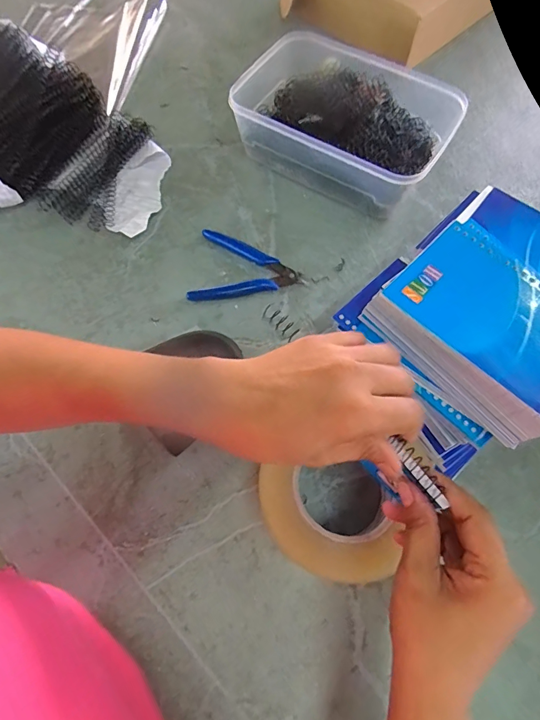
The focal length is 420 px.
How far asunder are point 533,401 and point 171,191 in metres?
0.434

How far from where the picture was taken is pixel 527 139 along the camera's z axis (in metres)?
0.548

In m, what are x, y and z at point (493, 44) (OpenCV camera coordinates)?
(0.349, -0.493, 0.653)

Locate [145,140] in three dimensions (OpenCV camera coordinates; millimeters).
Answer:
(-154, -271, 517)

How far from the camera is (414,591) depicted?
0.222 metres

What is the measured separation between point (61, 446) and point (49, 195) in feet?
0.963

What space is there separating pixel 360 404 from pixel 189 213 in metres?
0.367

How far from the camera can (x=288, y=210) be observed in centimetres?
49.1

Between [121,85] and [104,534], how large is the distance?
56.9cm

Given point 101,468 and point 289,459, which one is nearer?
point 289,459

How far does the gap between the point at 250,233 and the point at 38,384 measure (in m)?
0.307

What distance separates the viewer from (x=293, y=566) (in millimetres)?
335

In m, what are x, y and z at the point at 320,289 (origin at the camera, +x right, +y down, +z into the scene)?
(0.053, -0.074, 0.438)

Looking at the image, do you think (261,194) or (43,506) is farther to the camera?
(261,194)

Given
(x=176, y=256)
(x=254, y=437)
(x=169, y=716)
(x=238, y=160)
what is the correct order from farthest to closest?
(x=238, y=160) → (x=176, y=256) → (x=169, y=716) → (x=254, y=437)

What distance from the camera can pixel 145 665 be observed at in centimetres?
30.8

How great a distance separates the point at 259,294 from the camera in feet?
1.427

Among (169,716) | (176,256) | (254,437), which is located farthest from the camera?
(176,256)

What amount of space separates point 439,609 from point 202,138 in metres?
0.551

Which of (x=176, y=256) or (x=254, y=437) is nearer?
(x=254, y=437)

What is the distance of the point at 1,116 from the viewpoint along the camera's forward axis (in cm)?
43.3

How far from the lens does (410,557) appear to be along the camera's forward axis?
0.232 metres

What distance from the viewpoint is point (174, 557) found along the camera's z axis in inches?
13.33
